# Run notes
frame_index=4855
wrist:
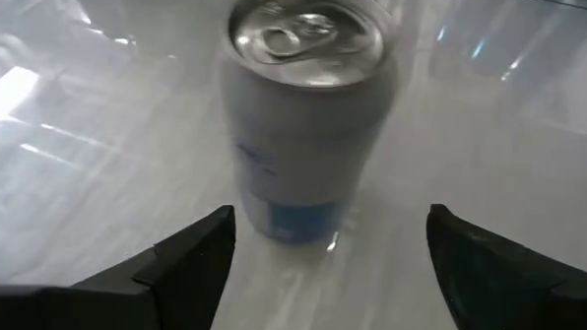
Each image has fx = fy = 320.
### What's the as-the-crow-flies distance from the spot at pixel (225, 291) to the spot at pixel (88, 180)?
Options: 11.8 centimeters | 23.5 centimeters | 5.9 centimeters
11.8 centimeters

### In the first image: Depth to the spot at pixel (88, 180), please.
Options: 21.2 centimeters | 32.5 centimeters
21.2 centimeters

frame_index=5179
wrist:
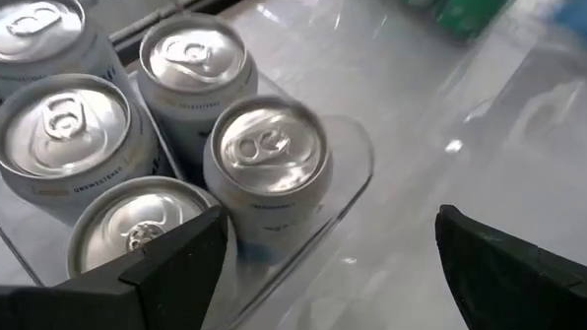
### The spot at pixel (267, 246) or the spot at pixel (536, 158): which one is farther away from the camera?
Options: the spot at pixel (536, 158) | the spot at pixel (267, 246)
the spot at pixel (536, 158)

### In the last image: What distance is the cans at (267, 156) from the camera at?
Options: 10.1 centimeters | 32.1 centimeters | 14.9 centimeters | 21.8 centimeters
14.9 centimeters

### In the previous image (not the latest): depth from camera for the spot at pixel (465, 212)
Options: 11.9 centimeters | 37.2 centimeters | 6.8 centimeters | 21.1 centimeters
21.1 centimeters

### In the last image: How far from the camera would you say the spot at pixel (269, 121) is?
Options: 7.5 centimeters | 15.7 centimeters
15.7 centimeters

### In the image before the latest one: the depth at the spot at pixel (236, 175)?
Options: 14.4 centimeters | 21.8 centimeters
21.8 centimeters

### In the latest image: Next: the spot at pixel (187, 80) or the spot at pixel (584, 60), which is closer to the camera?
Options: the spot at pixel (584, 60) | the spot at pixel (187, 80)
the spot at pixel (187, 80)

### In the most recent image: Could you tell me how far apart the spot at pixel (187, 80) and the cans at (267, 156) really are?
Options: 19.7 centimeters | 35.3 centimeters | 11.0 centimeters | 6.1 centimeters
6.1 centimeters

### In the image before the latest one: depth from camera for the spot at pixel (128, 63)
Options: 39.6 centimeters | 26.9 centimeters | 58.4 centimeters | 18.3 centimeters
26.9 centimeters

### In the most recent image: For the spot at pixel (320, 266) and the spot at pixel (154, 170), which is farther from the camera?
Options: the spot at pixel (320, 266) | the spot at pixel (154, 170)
the spot at pixel (320, 266)

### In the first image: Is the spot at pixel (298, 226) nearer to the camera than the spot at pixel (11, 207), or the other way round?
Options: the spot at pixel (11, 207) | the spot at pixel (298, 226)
the spot at pixel (298, 226)

